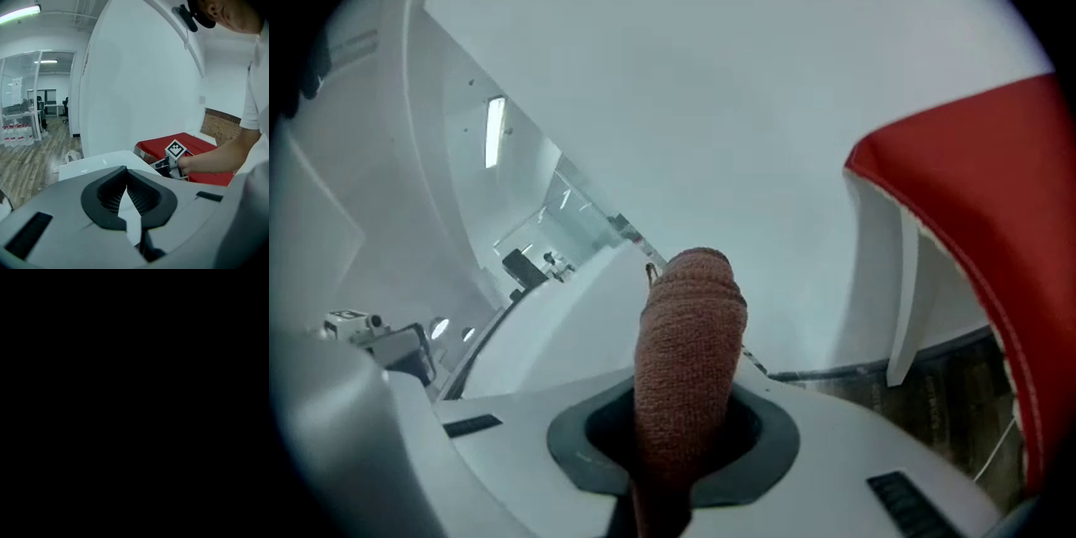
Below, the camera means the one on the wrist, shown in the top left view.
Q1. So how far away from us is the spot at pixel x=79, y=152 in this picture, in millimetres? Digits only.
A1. 1428

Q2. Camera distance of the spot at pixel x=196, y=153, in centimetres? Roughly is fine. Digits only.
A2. 65

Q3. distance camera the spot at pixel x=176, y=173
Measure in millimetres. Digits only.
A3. 309

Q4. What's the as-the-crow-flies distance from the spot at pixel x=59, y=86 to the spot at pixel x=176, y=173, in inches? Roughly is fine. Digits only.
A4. 243

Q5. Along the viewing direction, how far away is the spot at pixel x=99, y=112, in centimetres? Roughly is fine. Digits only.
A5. 40

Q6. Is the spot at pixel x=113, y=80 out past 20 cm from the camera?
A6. yes

